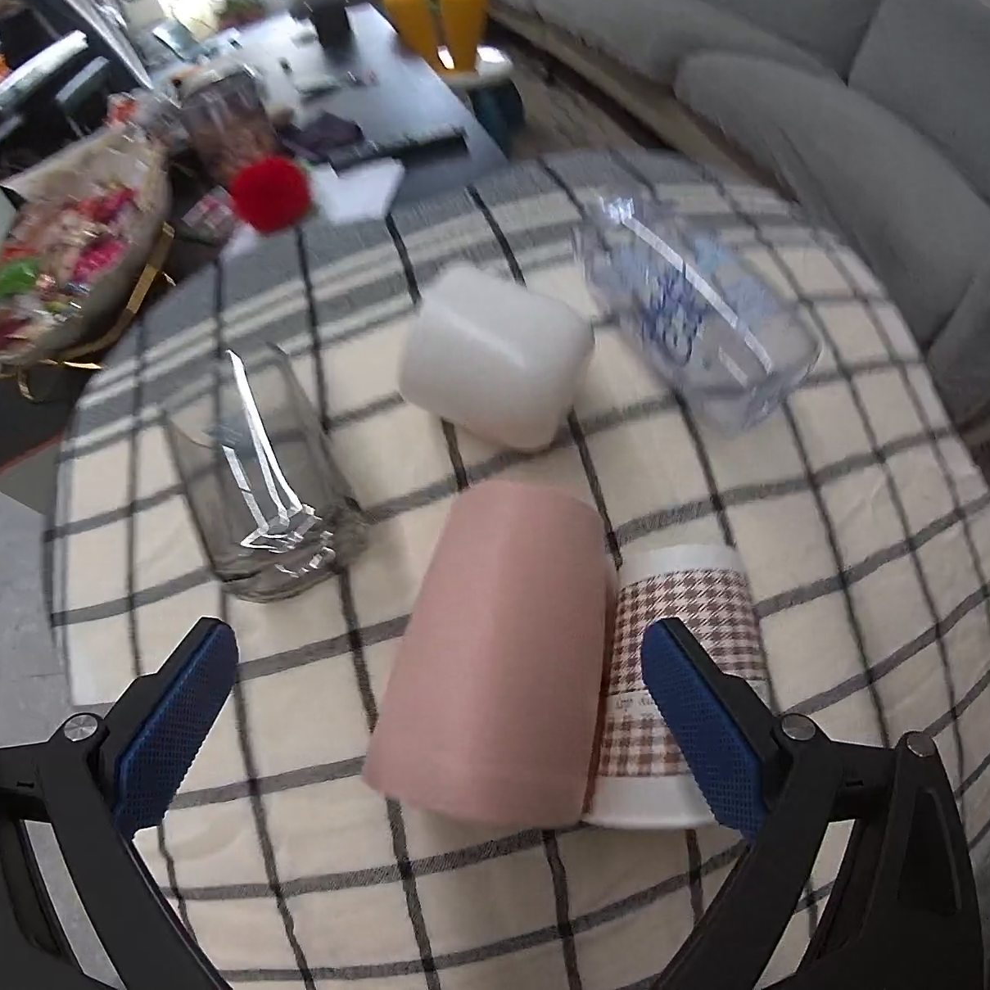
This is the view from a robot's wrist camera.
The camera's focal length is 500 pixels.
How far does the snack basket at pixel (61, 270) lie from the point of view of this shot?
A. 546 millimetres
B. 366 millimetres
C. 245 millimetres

B

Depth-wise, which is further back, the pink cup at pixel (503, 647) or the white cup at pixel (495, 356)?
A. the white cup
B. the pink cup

A

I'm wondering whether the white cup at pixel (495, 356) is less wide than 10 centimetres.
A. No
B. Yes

B

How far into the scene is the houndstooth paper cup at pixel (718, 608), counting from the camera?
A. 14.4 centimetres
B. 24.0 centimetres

A

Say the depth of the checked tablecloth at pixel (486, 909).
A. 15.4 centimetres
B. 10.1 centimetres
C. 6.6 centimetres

A

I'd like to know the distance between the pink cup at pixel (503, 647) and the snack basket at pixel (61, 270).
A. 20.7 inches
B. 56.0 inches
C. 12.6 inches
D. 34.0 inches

A

